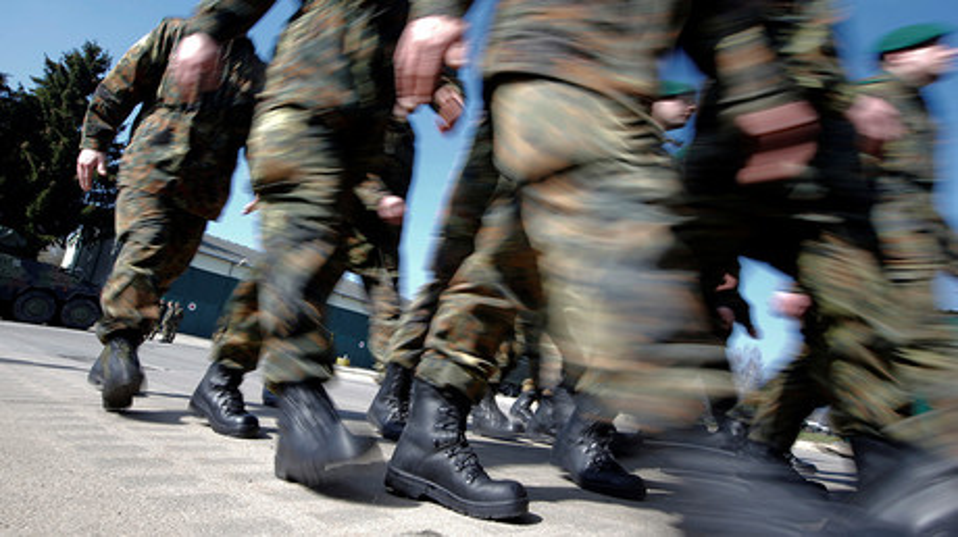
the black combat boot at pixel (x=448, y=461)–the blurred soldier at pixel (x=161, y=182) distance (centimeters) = 146
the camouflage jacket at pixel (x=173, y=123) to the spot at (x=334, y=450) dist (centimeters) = 152
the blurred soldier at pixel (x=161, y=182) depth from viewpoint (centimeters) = 249
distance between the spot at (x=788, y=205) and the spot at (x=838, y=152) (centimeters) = 22
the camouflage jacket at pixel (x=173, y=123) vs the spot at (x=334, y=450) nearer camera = spot at (x=334, y=450)
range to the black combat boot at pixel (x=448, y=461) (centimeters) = 170
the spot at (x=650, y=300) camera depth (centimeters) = 107
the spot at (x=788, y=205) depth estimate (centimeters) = 188
